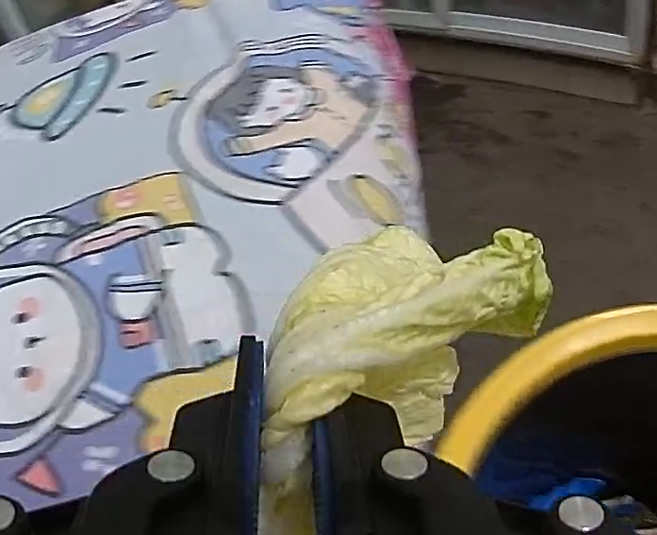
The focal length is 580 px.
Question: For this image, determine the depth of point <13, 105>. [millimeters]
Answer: roughly 580 millimeters

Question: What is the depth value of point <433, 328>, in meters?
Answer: roughly 0.105 meters

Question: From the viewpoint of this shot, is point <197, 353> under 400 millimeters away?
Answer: yep

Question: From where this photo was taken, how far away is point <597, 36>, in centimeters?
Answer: roughly 110.8 centimeters

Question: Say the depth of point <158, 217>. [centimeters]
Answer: roughly 39.4 centimeters

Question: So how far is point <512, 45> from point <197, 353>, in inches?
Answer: roughly 47.6 inches

